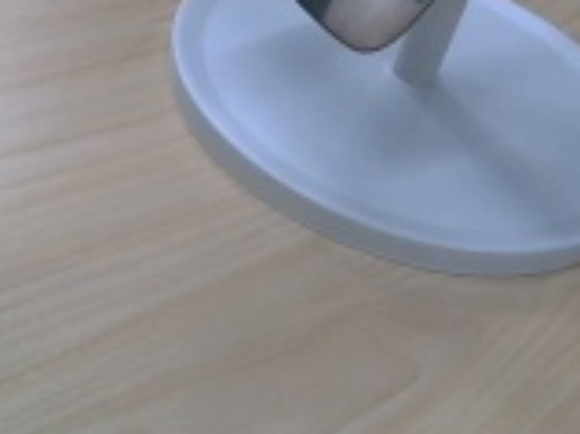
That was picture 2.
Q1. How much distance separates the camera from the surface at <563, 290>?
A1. About 0.287 meters

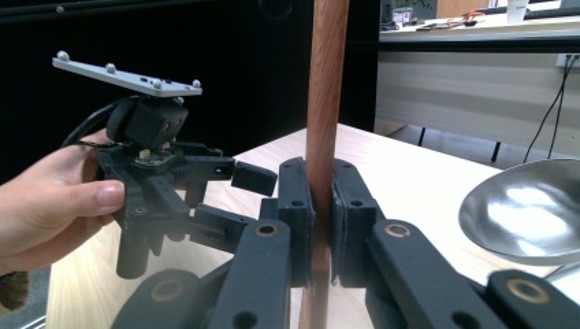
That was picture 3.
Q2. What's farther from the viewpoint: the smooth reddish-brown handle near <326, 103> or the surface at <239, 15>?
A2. The surface at <239, 15>

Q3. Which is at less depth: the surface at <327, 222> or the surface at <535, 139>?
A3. The surface at <327, 222>

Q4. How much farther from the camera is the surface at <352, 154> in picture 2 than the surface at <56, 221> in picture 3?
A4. 0.093 meters

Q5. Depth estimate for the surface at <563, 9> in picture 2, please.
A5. About 0.452 meters

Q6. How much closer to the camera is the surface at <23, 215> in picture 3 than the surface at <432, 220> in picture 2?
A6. 0.082 meters

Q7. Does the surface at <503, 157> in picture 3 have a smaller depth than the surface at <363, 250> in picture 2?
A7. No

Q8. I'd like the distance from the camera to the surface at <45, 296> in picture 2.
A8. About 0.230 meters

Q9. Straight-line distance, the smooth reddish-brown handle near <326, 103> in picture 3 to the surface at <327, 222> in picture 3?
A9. About 0.036 meters

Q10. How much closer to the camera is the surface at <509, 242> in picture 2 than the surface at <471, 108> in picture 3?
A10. 1.107 meters

